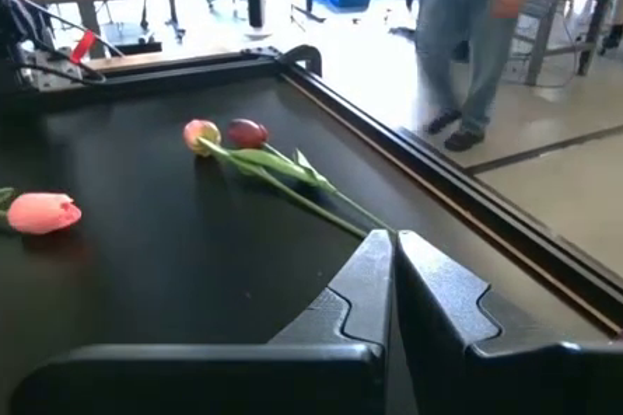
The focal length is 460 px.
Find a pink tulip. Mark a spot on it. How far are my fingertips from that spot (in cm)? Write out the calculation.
Where the fingertips would meet: at (402, 253), depth ≈ 10.9 cm
Pink tulip: at (42, 213), depth ≈ 35.1 cm
Ahead = object depth − fingertip depth = 35.1 − 10.9 = 24.2 cm
Right of the fingertips ≈ -25.7 cm
Down from the fingertips ≈ 1.1 cm
Distance = √(ahead² + right² + down²) = √(24.2² + (-25.7)² + 1.1²) = 35.3 cm
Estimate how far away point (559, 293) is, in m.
0.34
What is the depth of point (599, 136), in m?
2.49
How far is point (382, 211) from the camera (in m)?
0.42
